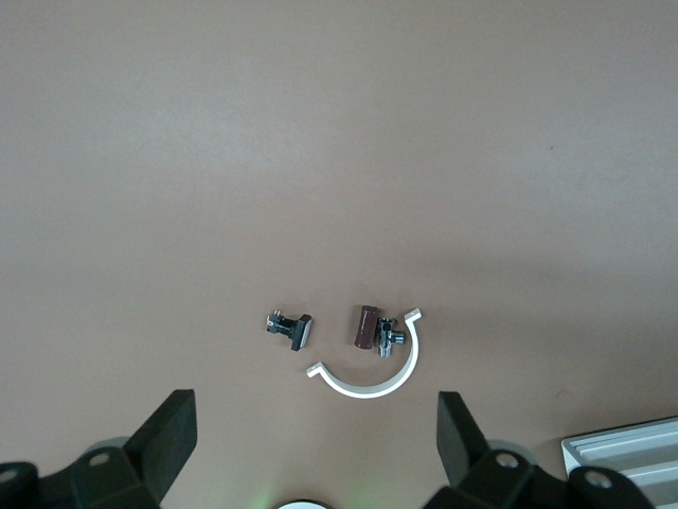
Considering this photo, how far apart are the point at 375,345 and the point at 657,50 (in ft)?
1.888

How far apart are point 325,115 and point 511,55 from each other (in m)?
0.271

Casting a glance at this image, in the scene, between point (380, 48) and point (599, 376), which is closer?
point (380, 48)

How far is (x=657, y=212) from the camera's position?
0.602m

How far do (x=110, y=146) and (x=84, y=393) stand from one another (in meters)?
0.399

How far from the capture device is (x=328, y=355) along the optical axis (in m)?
0.648

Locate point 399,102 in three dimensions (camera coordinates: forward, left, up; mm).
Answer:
(582, -82, 223)

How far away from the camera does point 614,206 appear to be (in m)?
0.601

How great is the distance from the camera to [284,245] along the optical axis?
62.0cm

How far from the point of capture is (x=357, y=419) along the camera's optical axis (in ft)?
2.180

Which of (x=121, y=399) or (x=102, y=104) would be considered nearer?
(x=102, y=104)

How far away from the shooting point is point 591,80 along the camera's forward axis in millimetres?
572

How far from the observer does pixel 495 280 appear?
623 millimetres

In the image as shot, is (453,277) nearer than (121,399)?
Yes

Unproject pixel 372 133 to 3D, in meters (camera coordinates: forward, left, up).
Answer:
(0.590, -0.043, 0.181)

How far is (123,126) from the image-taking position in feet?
1.949

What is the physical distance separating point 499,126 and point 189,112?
0.447m
